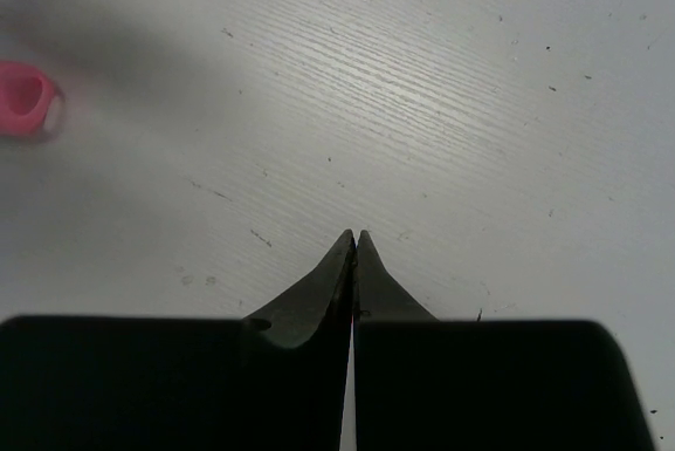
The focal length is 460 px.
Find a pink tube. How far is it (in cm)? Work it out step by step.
Pixel: (27, 89)
Endpoints: (28, 65), (28, 135)
Span in pixels = 135 − 65 = 70 px
Real span ≈ 4.0 cm
Distance = focal length × real span ÷ span in pixels = 460 × 4.0 ÷ 70 = 26.3 cm
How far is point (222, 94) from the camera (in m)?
0.277
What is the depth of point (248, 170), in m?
0.277
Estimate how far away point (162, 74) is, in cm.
27.9
